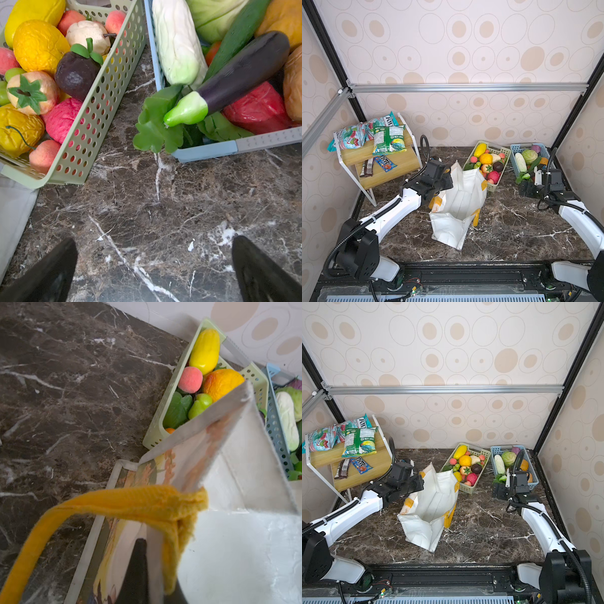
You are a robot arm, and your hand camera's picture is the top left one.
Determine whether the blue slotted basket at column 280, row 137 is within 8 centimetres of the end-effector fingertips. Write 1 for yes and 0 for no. 0
